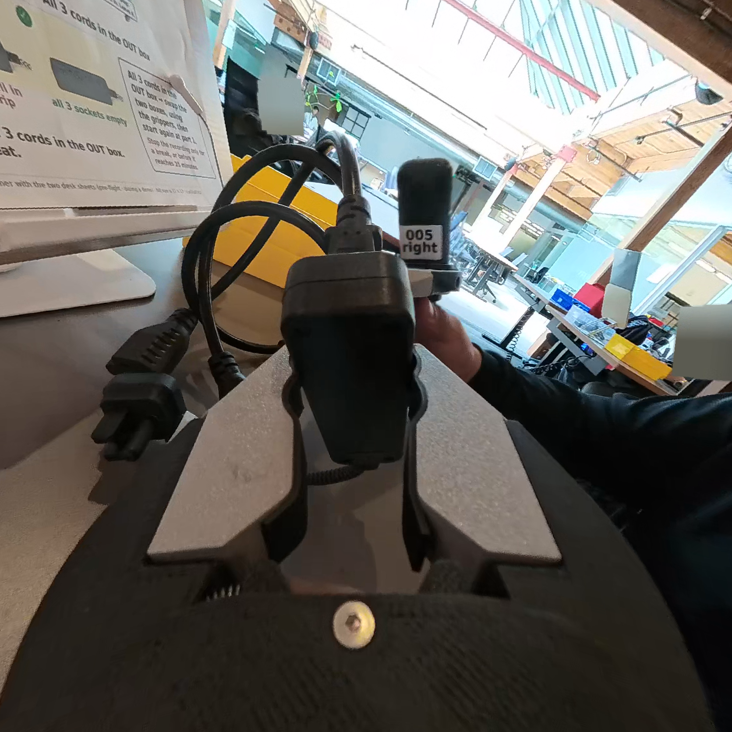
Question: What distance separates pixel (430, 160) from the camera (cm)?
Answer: 28.5 cm

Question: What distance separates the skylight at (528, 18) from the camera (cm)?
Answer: 468.0 cm

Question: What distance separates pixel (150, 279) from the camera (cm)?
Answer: 32.8 cm

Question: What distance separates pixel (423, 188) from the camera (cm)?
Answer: 29.7 cm

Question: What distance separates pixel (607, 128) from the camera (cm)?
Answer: 505.4 cm

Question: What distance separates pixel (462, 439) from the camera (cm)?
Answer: 8.7 cm

